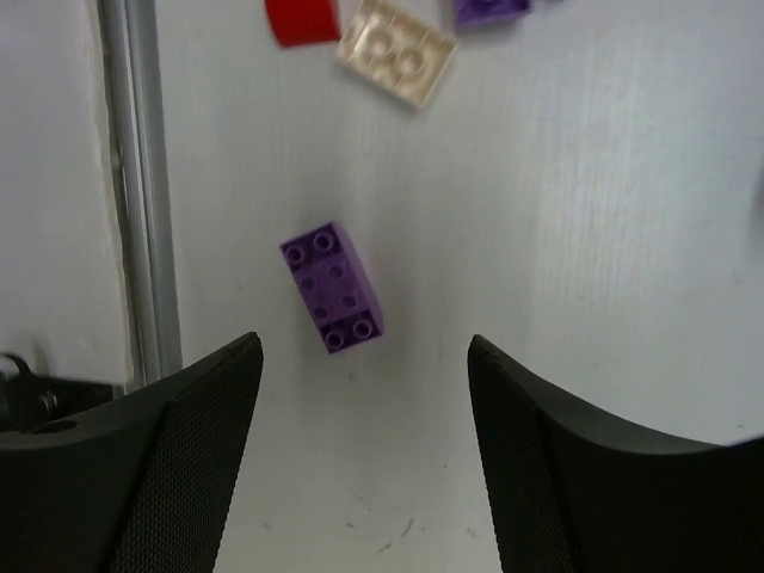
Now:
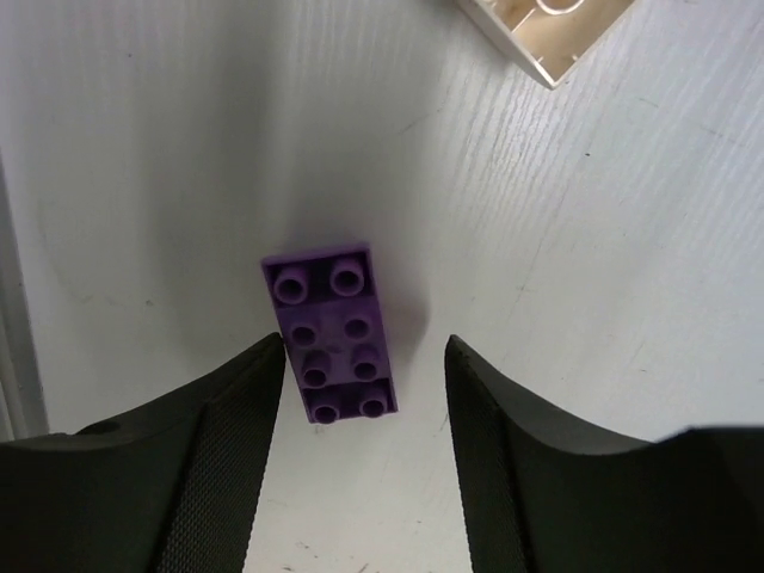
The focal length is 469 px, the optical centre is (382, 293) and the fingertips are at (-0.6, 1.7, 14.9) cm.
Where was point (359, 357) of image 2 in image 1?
[343, 292]
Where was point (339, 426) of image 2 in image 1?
[364, 363]
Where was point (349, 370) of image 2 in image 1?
[339, 303]
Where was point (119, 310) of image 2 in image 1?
[225, 296]
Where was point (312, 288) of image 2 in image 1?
[307, 253]
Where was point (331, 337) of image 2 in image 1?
[323, 281]
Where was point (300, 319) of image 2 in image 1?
[304, 274]
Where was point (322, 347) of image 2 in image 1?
[320, 290]
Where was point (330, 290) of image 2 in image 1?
[315, 250]
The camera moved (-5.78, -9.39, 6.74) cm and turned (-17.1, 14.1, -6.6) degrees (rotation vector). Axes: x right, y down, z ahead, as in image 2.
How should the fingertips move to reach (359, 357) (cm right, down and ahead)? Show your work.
Match in image 1: (343, 292)
Lens distortion: small
Corrected for the turn = (343, 292) rotated by (17.1, -14.1, 6.6) degrees = (225, 131)
Shift in y = 131 - 357 = -226 px
Pixels from centre = 131 - 293 = -162 px
Depth = (focal length * move down - pixels from centre * move ahead) / shift = (469 * (-9.39) - (-162) * 6.74) / (-226) = (-4403.91 - (-1091.88)) / (-226) = -3312.03 / (-226) = 14.7 cm
Right of the camera = (x - centre x) * depth / focal length = (359 - 382) * 14.7 / 469 = -0.7 cm
Down from the camera = (y - centre y) * depth / focal length = (357 - 293) * 14.7 / 469 = 2.0 cm
From the fingertips = (right, down, depth) - fingertips = (-0.7, 2.0, 14.7) - (-0.6, 1.7, 14.9) = (-0.1, 0.3, -0.2) cm
Would the fingertips close on that exact spot? yes
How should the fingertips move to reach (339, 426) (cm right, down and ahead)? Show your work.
Match in image 1: (364, 363)
Lens distortion: small
Corrected for the turn = (364, 363) rotated by (17.1, -14.1, 6.6) degrees = (244, 212)
Shift in y = 212 - 426 = -214 px
Pixels from centre = 212 - 293 = -81 px
Depth = (focal length * move down - pixels from centre * move ahead) / shift = (469 * (-9.39) - (-81) * 6.74) / (-214) = (-4403.91 - (-545.94)) / (-214) = -3857.97 / (-214) = 18.0 cm
Right of the camera = (x - centre x) * depth / focal length = (339 - 382) * 18.0 / 469 = -1.7 cm
Down from the camera = (y - centre y) * depth / focal length = (426 - 293) * 18.0 / 469 = 5.1 cm
From the fingertips = (right, down, depth) - fingertips = (-1.7, 5.1, 18.0) - (-0.6, 1.7, 14.9) = (-1.1, 3.4, 3.1) cm
Would the fingertips close on that exact spot? no
